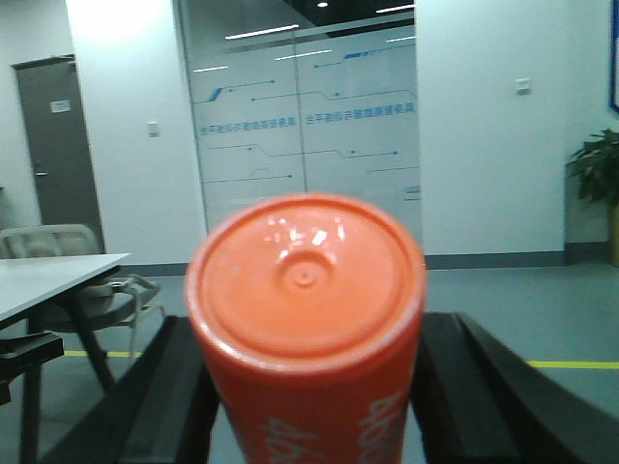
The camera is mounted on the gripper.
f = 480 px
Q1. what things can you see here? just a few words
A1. orange-red cylindrical object, black gripper, table, chairs, plant, door, glass wall

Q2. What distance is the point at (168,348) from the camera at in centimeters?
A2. 9.8 cm

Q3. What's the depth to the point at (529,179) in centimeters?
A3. 295.8 cm

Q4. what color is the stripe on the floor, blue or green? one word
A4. yellow

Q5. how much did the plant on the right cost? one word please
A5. unknown

